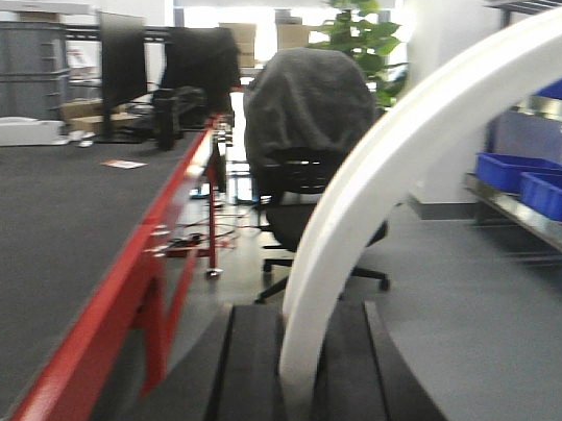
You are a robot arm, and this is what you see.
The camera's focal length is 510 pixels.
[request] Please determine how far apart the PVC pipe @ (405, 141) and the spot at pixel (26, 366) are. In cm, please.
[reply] 68.0 cm
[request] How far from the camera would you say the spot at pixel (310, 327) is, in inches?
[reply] 3.5 in
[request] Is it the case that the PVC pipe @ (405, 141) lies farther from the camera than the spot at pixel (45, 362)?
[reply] no
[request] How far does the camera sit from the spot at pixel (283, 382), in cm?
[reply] 9.0 cm
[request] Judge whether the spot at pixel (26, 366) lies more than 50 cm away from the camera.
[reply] yes
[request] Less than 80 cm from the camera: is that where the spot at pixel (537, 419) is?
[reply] no
